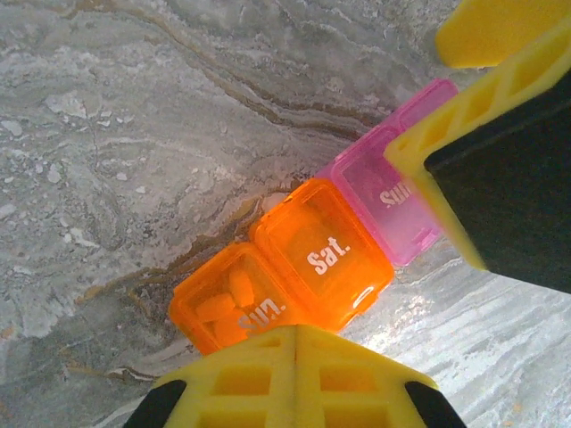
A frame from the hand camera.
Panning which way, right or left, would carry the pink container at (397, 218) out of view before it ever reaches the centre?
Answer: left
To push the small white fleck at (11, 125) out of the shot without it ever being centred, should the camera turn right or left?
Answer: right
